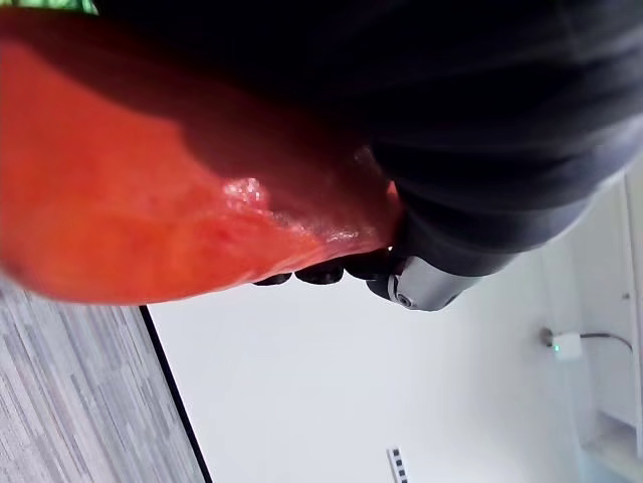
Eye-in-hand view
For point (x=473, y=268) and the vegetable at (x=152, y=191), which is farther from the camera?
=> point (x=473, y=268)
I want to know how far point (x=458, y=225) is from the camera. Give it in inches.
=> 3.4
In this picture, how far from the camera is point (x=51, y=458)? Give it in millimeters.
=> 851
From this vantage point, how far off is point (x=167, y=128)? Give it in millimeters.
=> 75
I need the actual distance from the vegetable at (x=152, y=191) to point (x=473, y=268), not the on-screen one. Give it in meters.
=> 0.104
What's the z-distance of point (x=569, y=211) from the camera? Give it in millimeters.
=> 79
